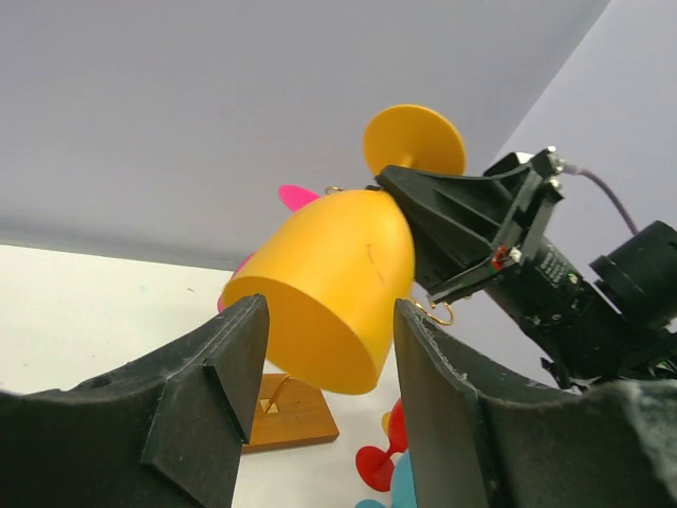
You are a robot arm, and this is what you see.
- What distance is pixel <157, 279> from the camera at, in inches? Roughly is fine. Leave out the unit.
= 29
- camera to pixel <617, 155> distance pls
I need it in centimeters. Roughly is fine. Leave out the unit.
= 84
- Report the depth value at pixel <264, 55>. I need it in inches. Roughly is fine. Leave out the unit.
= 26
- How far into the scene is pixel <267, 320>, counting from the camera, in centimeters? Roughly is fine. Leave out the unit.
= 15
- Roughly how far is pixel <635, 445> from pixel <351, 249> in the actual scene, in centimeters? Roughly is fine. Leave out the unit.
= 15
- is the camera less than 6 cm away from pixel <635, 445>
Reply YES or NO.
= YES
